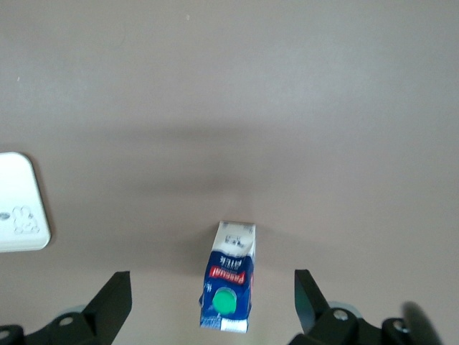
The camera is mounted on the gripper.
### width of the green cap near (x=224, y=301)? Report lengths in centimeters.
3.5

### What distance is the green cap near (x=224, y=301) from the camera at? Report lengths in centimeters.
40.2

